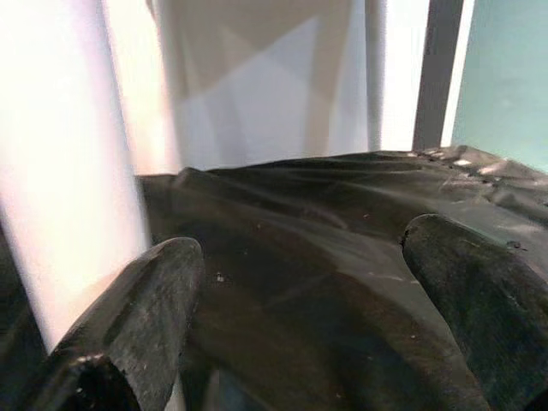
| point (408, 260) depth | 10 centimetres |
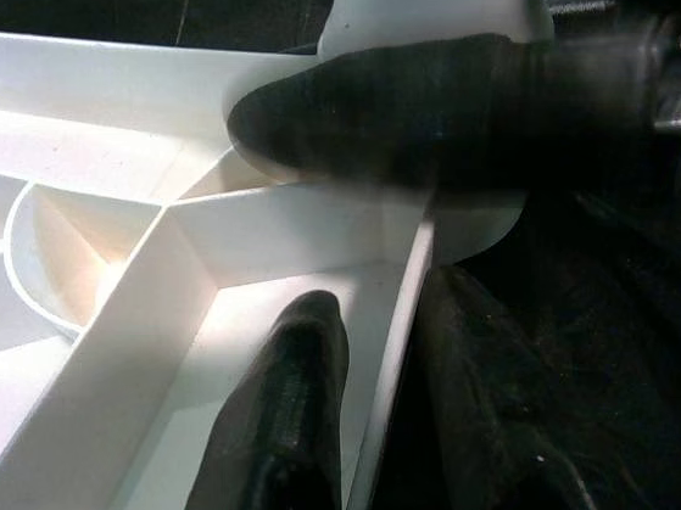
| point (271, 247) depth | 13 centimetres |
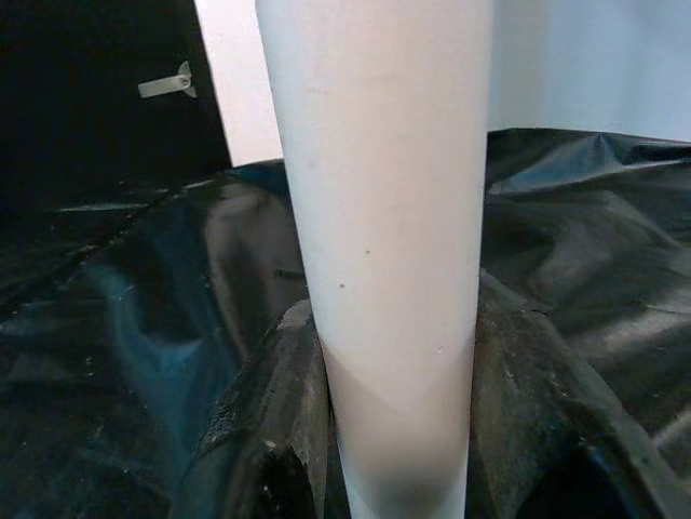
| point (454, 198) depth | 6 centimetres |
